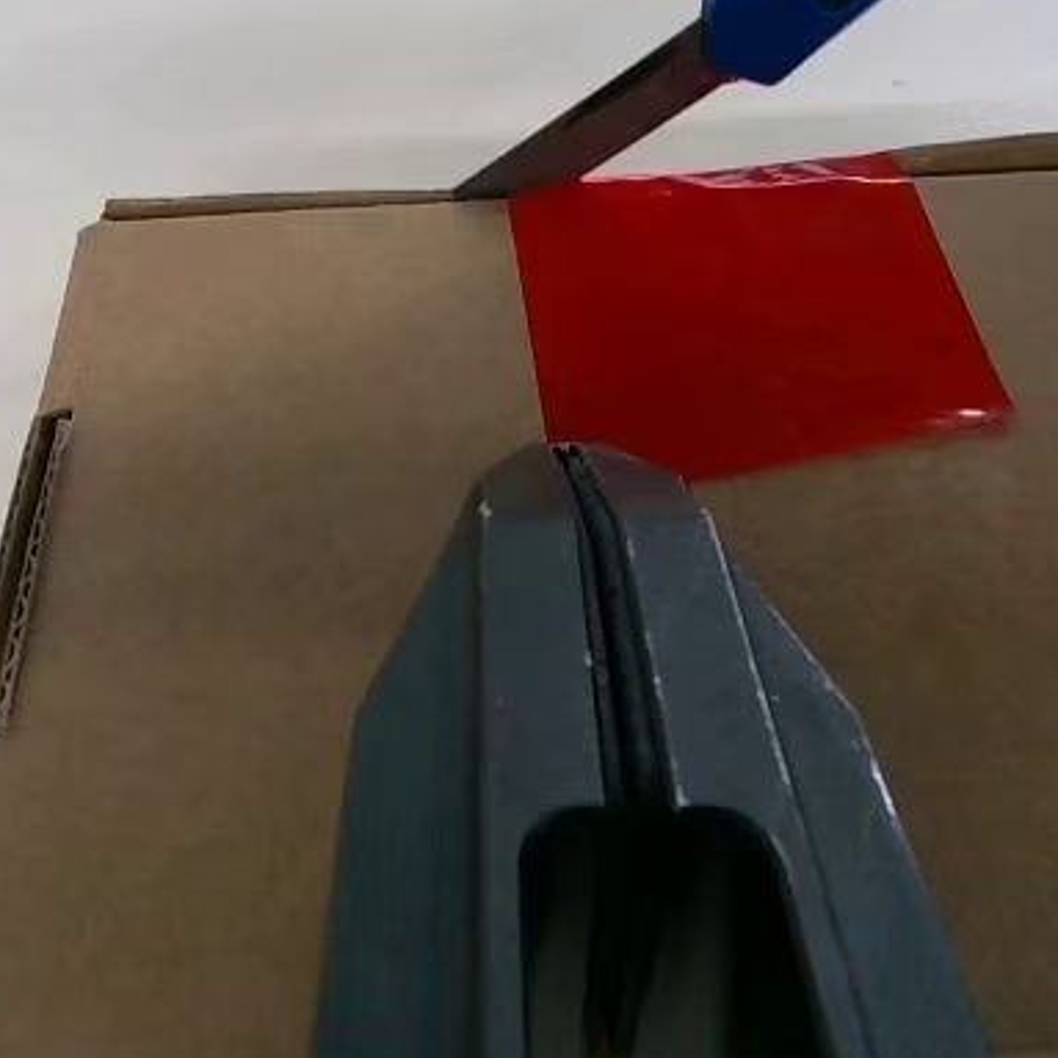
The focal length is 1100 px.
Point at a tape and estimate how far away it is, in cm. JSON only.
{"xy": [749, 313], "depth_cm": 12.0}
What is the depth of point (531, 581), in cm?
7.0
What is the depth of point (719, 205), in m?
0.13
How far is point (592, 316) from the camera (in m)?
0.12
